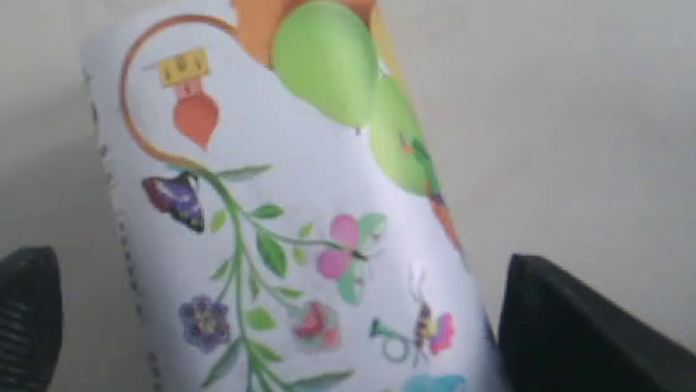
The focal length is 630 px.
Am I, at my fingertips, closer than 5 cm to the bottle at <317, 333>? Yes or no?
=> yes
